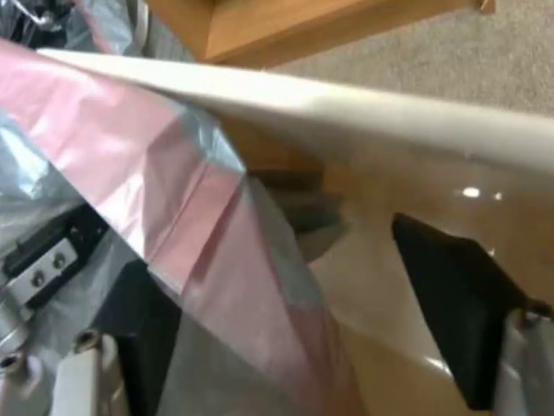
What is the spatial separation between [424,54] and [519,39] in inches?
3.92

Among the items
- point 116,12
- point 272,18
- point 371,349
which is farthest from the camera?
point 116,12

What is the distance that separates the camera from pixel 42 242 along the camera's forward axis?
162 mm

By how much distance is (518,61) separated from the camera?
398mm

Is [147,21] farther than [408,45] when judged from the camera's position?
Yes

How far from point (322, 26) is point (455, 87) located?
0.189m

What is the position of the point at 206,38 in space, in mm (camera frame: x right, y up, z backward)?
(-117, 211, -590)

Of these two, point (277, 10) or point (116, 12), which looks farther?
point (116, 12)

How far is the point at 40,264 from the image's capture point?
16.2 centimetres

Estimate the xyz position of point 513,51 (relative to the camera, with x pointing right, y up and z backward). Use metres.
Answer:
(0.264, 0.132, -0.404)

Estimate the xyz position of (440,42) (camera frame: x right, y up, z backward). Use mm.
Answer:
(203, 154, -449)

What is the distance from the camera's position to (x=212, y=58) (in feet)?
1.893

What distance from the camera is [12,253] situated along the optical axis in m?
0.160

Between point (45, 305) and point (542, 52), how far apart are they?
1.585 ft

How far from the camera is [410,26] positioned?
1.564 ft

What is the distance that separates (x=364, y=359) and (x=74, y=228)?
12.95 inches

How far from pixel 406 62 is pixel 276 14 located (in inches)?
7.54

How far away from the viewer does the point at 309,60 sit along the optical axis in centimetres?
55.2

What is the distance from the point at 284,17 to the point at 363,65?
0.405ft

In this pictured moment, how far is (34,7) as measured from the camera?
803mm

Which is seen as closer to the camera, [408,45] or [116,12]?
[408,45]

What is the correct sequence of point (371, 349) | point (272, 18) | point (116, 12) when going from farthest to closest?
1. point (116, 12)
2. point (272, 18)
3. point (371, 349)

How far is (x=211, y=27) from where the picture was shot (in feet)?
1.943
